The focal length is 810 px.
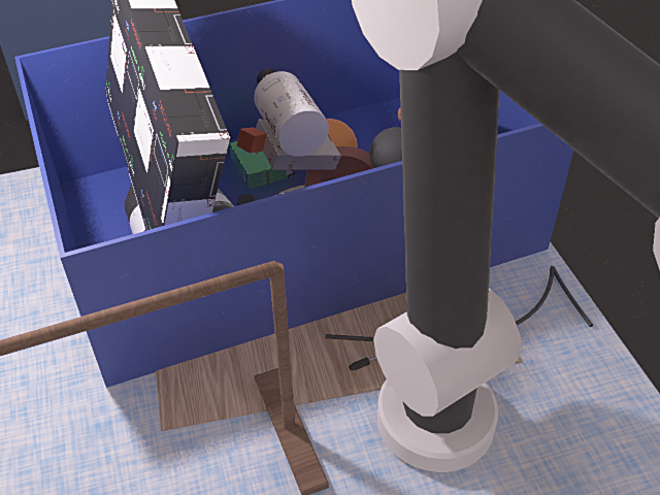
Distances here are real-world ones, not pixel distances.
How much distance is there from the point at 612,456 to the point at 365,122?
64.7 cm

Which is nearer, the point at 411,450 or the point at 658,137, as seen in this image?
the point at 658,137

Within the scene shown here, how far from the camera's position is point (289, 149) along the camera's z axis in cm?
100.3

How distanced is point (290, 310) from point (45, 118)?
459 mm

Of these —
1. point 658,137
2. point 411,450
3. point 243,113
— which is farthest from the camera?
point 243,113

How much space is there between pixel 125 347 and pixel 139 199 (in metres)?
0.177

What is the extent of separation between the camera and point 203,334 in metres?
0.946

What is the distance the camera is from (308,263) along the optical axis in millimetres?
933

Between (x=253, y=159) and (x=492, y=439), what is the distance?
1.781ft

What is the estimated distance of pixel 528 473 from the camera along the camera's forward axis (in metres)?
0.863

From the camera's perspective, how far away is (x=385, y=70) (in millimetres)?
1297

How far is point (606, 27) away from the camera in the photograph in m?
0.535

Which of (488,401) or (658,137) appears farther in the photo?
(488,401)

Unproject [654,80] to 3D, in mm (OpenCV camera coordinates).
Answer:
(204, -105, 518)

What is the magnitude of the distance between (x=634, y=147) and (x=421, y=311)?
0.276 meters

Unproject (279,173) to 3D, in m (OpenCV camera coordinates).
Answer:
(-0.074, -0.109, 1.190)

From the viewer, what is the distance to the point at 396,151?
103.3 cm

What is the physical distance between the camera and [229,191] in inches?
46.62

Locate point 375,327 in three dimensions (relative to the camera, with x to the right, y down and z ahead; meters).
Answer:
(0.057, 0.099, 1.001)

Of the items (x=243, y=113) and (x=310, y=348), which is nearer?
(x=310, y=348)

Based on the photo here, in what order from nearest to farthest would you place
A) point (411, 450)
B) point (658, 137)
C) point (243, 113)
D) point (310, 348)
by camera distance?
point (658, 137)
point (411, 450)
point (310, 348)
point (243, 113)

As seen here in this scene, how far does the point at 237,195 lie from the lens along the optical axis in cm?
117.7

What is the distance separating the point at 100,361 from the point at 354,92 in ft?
2.044
